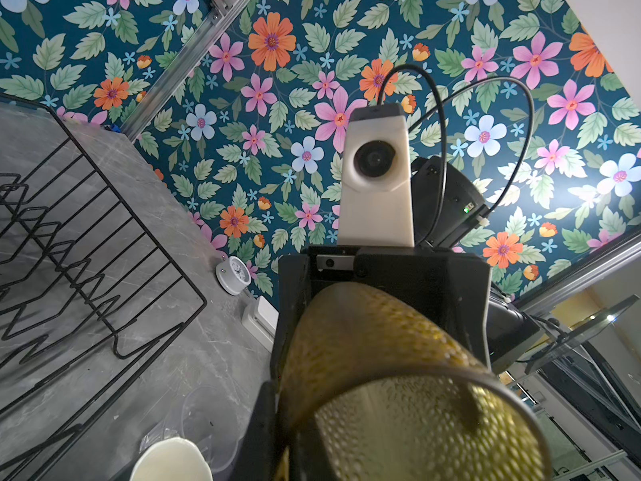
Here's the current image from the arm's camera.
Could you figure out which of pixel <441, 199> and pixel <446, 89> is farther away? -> pixel <446, 89>
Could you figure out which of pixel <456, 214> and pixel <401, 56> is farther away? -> pixel <401, 56>
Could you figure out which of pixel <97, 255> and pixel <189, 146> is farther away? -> pixel <189, 146>
